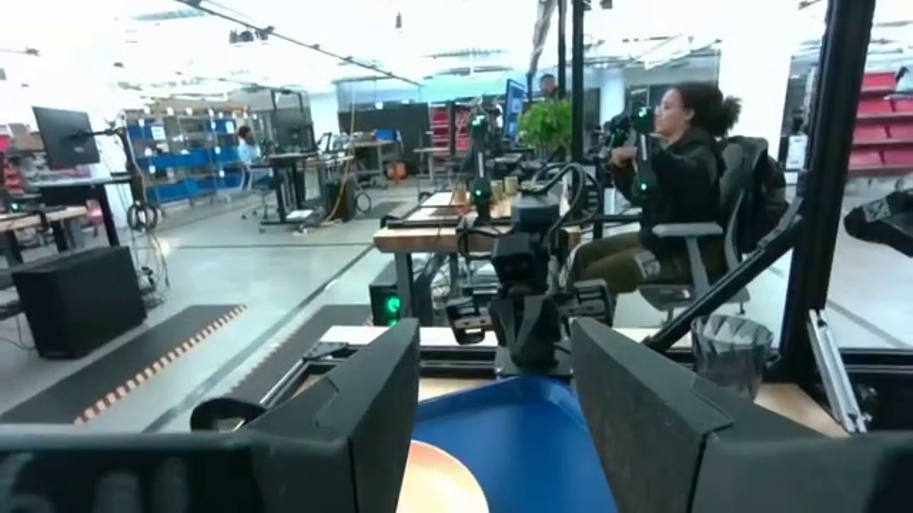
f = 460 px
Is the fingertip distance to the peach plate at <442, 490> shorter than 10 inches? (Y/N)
N
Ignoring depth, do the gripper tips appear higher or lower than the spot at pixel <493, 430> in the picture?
higher
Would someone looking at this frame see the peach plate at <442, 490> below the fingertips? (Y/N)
Y
